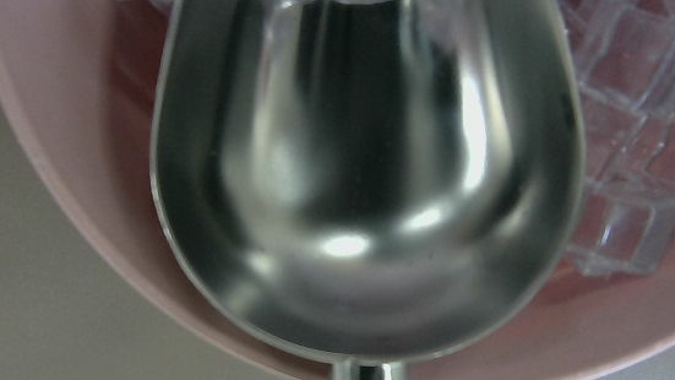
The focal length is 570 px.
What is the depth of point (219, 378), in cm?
25.7
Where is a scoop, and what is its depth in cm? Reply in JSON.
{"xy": [366, 169], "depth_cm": 13.7}
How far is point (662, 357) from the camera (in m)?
0.260
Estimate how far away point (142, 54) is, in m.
0.165
